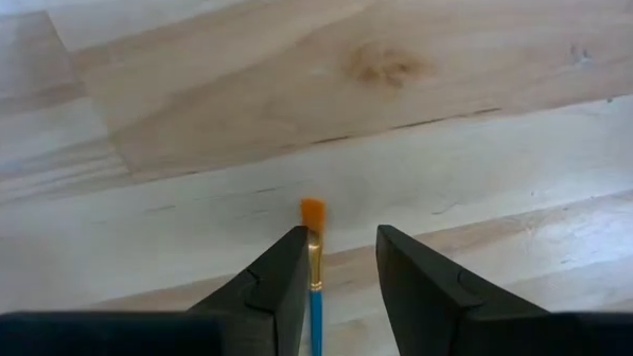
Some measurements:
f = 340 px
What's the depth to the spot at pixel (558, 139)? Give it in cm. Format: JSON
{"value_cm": 11.1}
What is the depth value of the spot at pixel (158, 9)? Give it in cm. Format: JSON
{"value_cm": 7.0}
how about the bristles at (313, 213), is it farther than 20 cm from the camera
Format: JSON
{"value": false}
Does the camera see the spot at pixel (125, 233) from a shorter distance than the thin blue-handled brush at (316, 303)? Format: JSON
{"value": true}
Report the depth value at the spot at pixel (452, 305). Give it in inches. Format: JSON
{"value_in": 2.4}
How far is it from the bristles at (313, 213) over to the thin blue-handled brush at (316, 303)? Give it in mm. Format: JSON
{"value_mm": 48}
